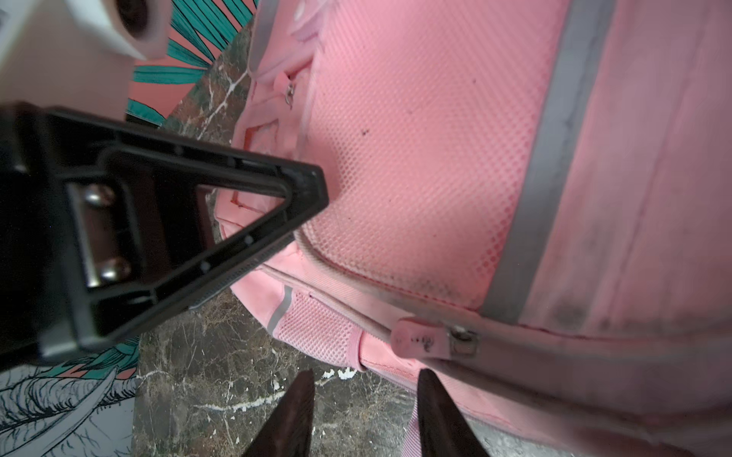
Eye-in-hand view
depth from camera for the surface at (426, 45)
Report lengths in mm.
92 millimetres
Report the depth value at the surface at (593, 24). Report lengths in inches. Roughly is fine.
3 inches
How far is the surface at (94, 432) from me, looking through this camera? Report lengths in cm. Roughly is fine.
49 centimetres
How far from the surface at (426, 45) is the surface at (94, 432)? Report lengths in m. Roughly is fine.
0.78 metres
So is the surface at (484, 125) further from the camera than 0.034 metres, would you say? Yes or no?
Yes
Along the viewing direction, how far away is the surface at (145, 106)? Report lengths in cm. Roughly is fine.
58 centimetres
